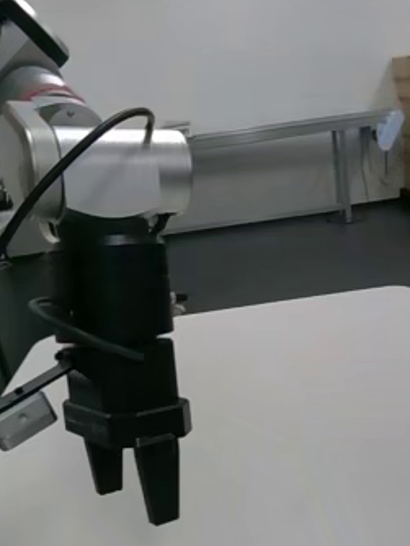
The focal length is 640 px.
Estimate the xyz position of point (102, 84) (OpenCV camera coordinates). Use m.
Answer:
(-0.783, -1.443, 5.287)

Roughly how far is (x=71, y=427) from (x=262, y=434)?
13.22 inches

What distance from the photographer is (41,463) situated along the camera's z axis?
787 mm

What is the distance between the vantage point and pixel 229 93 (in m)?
5.256

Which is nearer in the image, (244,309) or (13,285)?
(244,309)

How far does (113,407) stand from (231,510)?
0.253m

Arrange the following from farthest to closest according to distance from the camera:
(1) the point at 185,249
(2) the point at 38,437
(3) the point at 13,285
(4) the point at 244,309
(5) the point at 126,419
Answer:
(1) the point at 185,249, (3) the point at 13,285, (4) the point at 244,309, (2) the point at 38,437, (5) the point at 126,419

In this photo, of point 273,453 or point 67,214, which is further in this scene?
point 273,453

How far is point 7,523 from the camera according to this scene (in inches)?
26.41

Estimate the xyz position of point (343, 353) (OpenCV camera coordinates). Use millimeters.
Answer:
(212, 124, 962)

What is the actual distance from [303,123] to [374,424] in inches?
181.65

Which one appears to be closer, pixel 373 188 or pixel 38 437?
pixel 38 437

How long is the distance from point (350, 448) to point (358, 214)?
490.1cm

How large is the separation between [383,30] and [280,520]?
517.5 cm

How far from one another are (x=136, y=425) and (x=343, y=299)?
0.832 meters

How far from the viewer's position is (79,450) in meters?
0.804

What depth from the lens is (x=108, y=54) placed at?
17.192 ft

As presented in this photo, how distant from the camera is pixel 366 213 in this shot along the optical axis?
17.879 feet

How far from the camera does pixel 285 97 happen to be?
524.9 cm

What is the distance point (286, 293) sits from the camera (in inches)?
150.25

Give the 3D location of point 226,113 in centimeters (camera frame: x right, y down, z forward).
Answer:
(18.0, -124.5, 529.0)

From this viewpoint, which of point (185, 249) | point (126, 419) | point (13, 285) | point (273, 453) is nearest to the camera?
point (126, 419)

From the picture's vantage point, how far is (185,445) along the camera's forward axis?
2.533 feet
